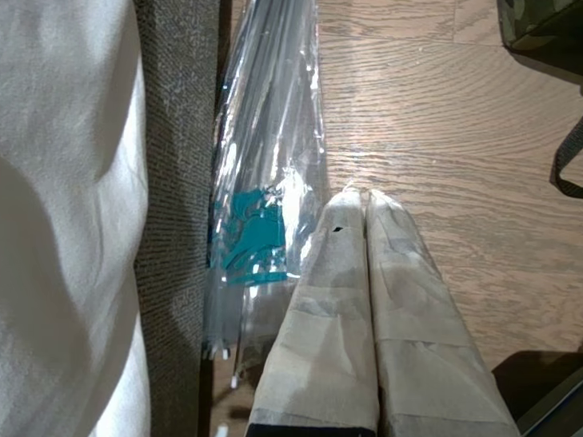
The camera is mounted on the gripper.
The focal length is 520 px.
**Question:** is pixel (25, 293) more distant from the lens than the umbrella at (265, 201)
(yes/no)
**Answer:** no

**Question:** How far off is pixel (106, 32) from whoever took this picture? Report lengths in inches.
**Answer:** Its depth is about 9.7in.

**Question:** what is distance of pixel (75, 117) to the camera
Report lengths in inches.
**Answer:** 8.9in or so.

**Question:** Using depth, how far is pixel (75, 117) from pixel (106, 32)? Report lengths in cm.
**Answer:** Estimated: 4.7cm.

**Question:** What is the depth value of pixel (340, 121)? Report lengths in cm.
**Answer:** 62.8cm.

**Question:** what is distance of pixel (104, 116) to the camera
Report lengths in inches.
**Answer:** Looks like 9.7in.

